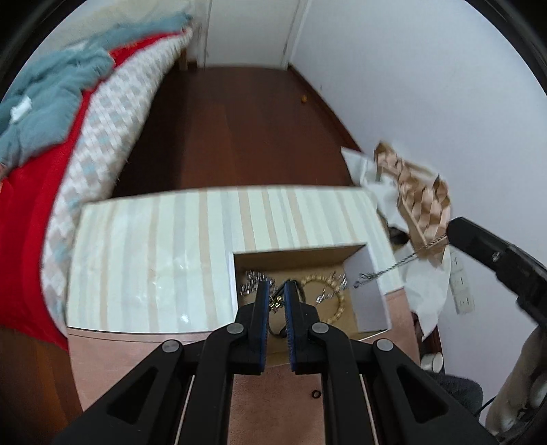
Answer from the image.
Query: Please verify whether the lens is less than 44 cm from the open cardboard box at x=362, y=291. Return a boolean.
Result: True
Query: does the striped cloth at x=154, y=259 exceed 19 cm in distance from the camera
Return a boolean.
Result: True
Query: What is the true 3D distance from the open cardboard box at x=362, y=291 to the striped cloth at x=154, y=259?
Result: Approximately 29.6 cm.
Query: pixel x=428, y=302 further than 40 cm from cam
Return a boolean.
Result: True
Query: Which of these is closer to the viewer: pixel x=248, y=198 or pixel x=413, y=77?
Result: Pixel x=248, y=198.
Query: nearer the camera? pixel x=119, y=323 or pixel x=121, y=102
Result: Pixel x=119, y=323.
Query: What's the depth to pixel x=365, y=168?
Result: Approximately 81.0 cm.
